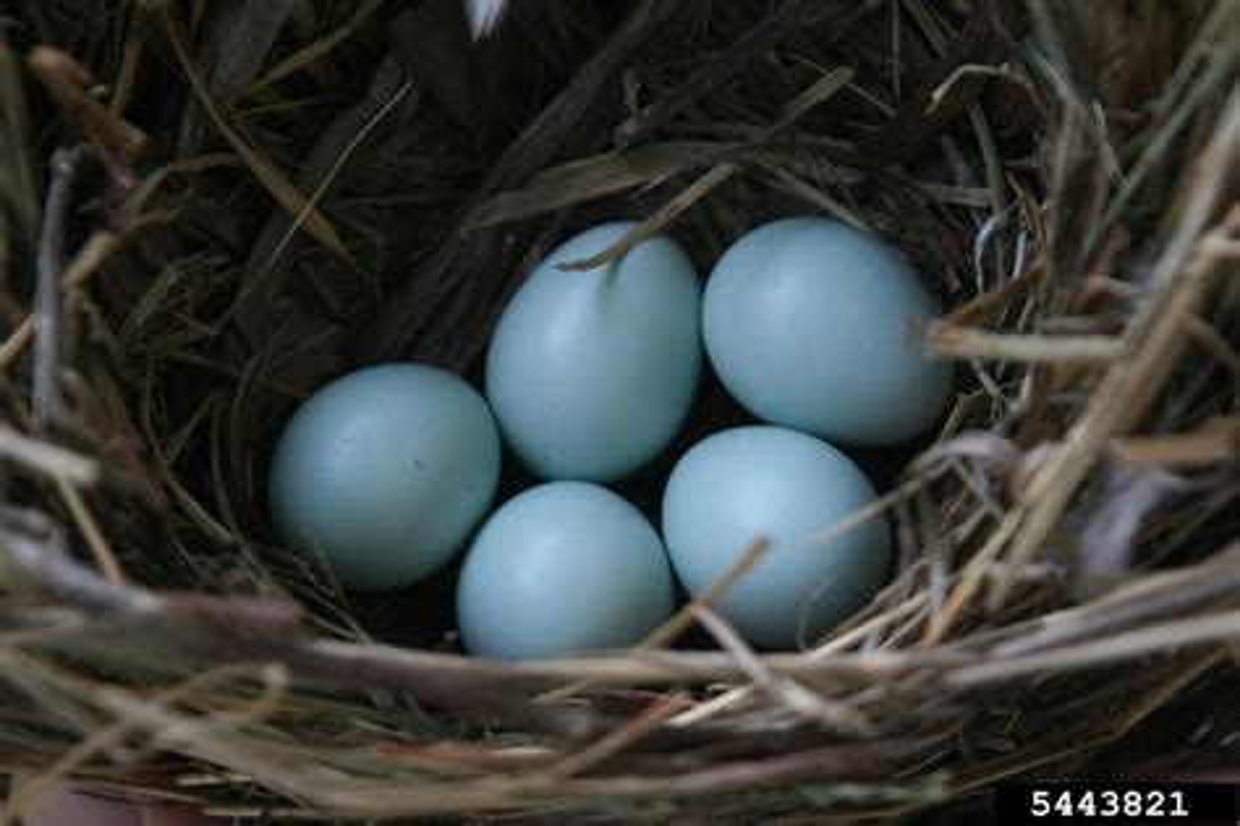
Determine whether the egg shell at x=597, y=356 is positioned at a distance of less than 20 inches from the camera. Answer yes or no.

Yes

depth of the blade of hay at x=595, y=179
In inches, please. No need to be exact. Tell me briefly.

Maybe 9 inches.

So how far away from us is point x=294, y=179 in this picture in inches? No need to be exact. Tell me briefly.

I'd estimate 9 inches.

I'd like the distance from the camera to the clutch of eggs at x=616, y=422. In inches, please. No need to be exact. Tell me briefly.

That's 8 inches.

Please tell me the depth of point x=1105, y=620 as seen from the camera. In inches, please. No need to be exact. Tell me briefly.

Looks like 7 inches.

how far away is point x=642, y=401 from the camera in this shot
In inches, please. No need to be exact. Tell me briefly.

Somewhere near 8 inches.

